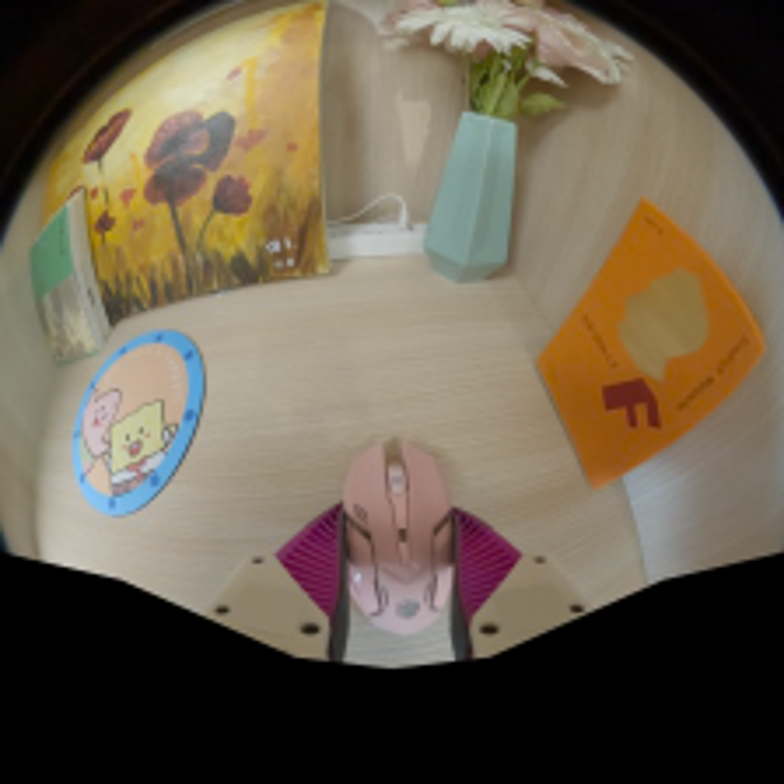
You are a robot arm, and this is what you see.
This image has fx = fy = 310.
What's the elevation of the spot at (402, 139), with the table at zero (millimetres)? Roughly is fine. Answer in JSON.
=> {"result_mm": 145}
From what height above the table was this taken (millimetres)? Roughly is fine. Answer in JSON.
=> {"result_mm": 206}
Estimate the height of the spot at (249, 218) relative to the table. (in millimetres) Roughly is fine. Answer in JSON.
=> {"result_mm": 86}
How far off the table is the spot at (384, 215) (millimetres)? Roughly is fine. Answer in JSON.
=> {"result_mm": 33}
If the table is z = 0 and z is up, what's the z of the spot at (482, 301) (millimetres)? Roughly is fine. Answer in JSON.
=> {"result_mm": 0}
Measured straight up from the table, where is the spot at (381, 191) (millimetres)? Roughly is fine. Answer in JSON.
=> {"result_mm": 66}
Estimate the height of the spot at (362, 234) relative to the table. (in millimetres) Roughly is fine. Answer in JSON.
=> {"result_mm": 30}
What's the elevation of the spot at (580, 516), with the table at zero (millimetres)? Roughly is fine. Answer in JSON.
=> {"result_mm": 0}
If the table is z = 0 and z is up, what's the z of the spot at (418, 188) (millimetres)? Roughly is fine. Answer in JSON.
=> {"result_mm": 71}
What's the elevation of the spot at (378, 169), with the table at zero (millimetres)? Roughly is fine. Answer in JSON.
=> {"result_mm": 98}
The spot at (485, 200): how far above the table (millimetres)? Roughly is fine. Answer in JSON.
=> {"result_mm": 113}
